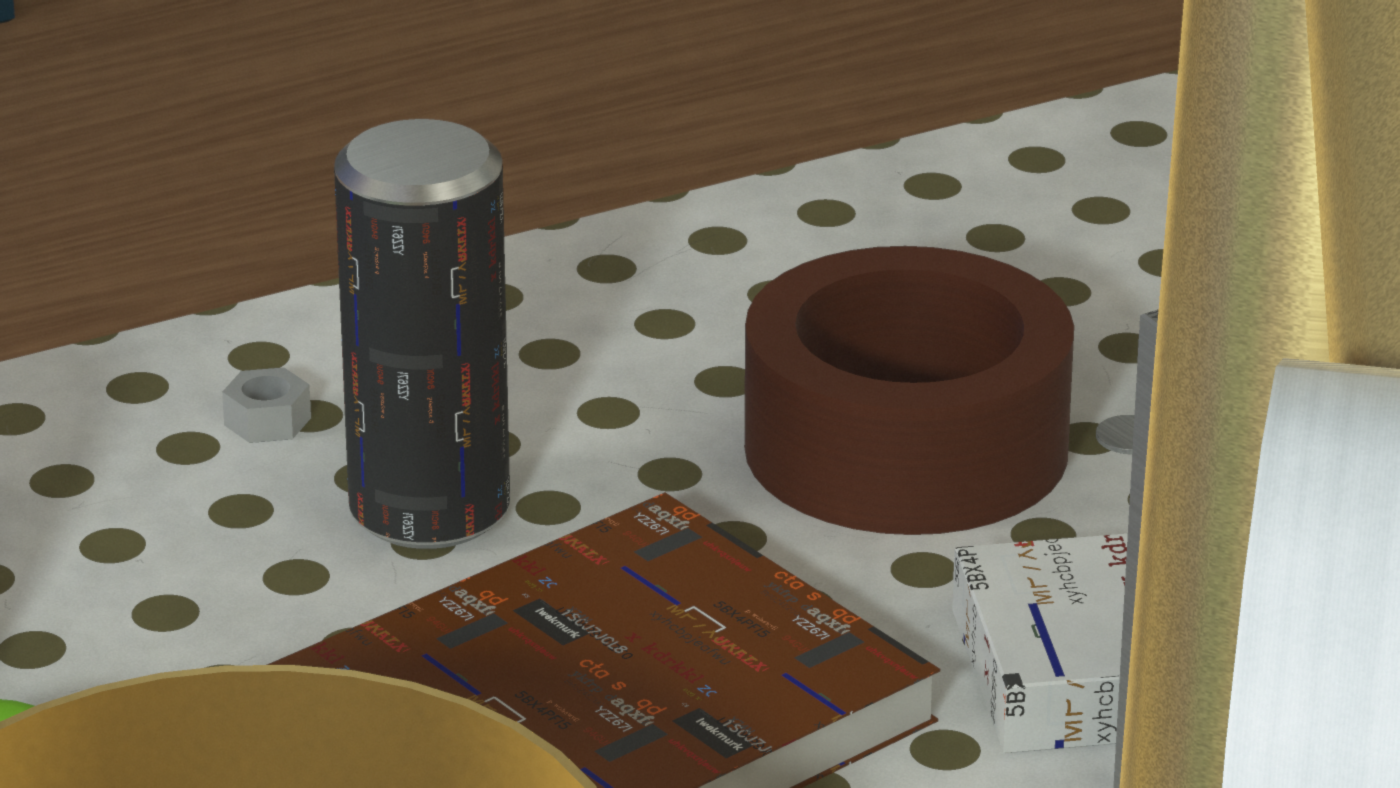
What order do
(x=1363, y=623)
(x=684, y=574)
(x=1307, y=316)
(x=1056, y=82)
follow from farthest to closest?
(x=1056, y=82)
(x=684, y=574)
(x=1307, y=316)
(x=1363, y=623)

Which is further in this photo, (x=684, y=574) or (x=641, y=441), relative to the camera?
(x=641, y=441)

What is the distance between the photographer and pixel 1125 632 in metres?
1.37

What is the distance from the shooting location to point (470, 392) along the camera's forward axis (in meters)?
1.50

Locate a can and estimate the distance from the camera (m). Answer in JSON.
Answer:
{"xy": [423, 332], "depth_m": 1.478}

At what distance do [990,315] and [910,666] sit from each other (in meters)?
0.19

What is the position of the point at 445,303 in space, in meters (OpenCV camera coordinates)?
(-0.080, -0.029, 1.475)

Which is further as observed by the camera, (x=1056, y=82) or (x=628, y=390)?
(x=1056, y=82)

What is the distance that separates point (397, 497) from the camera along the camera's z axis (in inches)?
59.50

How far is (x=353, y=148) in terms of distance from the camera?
1.48 metres

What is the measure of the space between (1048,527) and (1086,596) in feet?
0.28

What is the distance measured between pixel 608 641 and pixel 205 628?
0.443ft

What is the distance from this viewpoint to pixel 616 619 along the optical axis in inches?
57.21

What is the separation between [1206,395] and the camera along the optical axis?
3.178 ft

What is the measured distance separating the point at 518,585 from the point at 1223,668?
0.52 meters

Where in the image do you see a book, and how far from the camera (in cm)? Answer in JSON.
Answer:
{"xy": [656, 657], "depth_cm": 143.5}

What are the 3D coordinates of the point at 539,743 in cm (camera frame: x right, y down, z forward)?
(-4.2, 9.2, 122.9)

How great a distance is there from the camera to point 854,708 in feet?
4.63

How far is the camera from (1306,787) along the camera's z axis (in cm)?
65.1
